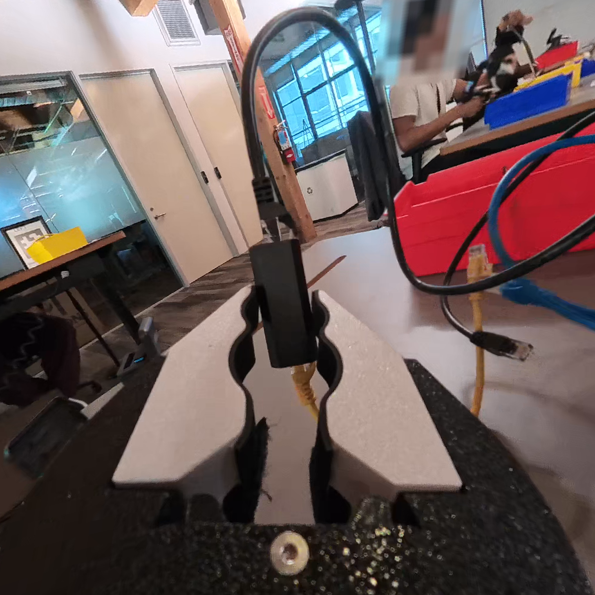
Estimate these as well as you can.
[request] Am I right that the surface at (x=249, y=570) is closer to the camera than the surface at (x=187, y=406), or not?
[reply] Yes
[request] Am I right that the surface at (x=157, y=205) is closer to the camera than the surface at (x=550, y=4), or not?
[reply] Yes
[request] Am I right that the surface at (x=573, y=100) is closer to the camera than the surface at (x=306, y=170), or not?
[reply] Yes
[request] I need the actual distance from the surface at (x=306, y=170) to the surface at (x=187, y=406), not the on-screen one. [metres] Just the number.
[reply] 4.96
[request] Depth estimate for the surface at (x=56, y=259), please. [metres] Just the number.
[reply] 1.35
